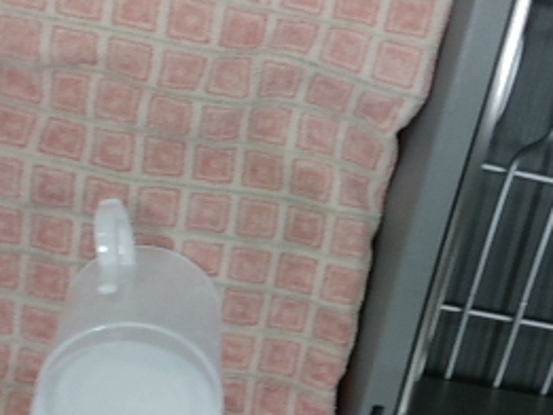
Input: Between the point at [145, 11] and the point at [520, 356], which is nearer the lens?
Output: The point at [145, 11].
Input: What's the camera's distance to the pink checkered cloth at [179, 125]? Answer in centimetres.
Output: 27.8 cm.
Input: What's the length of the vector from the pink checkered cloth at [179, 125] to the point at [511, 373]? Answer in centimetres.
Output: 25.7 cm.
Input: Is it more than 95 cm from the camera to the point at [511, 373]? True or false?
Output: False.
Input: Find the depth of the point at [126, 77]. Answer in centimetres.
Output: 27.9 cm.
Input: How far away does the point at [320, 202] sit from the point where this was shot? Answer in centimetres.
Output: 29.0 cm.
